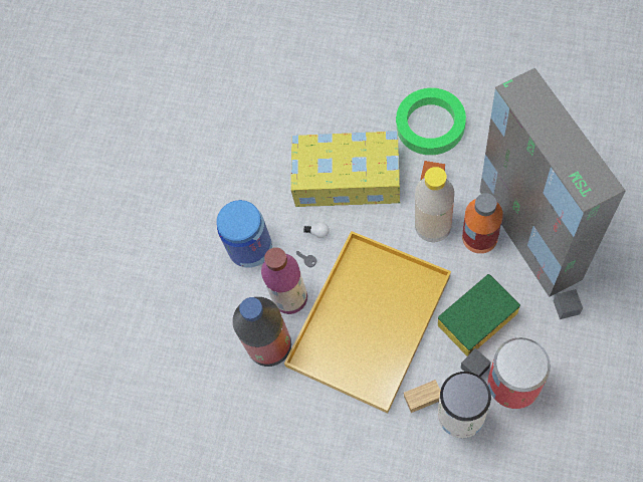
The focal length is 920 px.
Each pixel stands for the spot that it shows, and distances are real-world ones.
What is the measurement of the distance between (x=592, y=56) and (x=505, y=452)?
0.669 m

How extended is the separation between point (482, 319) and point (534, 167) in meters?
0.260

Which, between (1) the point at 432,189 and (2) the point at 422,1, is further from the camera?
(2) the point at 422,1

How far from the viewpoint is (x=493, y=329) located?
51.83 inches

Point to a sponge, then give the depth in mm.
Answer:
[478, 314], 1322 mm

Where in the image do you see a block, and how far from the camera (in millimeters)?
[475,363], 1305 millimeters

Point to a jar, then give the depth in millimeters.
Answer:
(243,233), 1329 millimeters

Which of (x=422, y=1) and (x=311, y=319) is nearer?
(x=311, y=319)

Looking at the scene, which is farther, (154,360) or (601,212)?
(154,360)

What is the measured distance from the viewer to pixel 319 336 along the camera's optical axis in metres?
1.369

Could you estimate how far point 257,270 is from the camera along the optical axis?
1.423m

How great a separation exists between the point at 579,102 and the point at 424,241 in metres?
0.347

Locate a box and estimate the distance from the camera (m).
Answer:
[547,182], 1.151 m

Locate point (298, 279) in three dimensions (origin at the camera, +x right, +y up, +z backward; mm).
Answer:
(-32, -55, -1302)

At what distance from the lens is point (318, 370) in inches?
53.11

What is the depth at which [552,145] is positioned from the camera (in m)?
1.123

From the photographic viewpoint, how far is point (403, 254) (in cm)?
139.1

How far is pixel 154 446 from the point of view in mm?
1330

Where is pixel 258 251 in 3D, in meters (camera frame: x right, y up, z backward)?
(-0.095, -0.016, -1.379)

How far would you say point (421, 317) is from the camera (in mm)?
1366

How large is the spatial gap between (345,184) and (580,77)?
1.440 ft
